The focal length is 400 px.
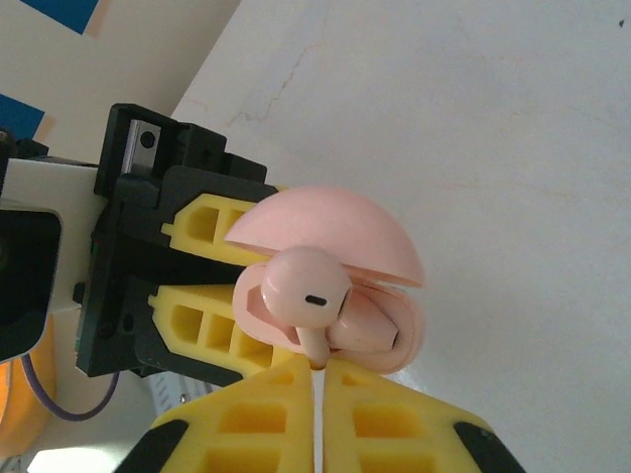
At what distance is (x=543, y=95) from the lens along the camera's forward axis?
22.7cm

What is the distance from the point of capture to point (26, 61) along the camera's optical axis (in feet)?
1.655

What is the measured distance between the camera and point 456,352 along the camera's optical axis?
225 mm

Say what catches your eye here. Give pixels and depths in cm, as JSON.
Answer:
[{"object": "raised lid", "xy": [327, 231], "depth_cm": 7.9}, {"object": "case", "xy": [409, 332], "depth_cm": 8.8}, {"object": "pale pink earbud", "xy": [305, 286], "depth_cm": 7.8}]

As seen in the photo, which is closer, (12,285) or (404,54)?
(12,285)

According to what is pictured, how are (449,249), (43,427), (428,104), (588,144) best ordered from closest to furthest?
(588,144) < (449,249) < (428,104) < (43,427)

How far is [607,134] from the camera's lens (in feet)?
0.661

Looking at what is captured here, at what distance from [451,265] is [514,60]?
0.441 feet

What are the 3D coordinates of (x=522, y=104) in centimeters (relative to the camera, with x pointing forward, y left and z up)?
(23.5, -12.4, 7.9)

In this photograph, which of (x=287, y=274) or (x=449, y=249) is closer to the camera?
(x=287, y=274)

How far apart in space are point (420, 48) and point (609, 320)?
0.221 meters

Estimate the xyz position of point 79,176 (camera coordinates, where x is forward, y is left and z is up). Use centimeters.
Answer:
(13.6, 8.2, 2.1)

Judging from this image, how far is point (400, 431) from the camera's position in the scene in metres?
0.072

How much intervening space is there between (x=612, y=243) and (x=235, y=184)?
0.182m

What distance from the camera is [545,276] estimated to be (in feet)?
0.670

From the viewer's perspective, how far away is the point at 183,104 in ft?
1.819

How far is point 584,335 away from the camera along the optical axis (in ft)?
0.615

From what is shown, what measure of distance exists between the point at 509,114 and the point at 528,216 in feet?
0.217
